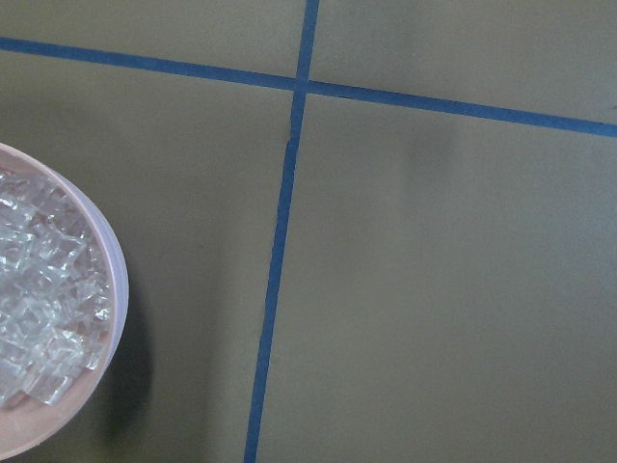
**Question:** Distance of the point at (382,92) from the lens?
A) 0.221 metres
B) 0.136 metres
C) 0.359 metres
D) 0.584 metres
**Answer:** C

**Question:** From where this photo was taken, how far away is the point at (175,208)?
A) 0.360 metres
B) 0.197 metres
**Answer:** A

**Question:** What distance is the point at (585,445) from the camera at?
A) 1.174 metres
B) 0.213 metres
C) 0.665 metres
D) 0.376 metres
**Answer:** D

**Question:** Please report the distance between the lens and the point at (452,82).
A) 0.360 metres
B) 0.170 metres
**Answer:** A

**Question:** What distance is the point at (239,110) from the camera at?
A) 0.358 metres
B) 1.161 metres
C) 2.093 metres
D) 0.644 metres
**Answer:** A

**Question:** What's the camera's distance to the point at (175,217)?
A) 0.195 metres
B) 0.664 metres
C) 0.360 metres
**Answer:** C

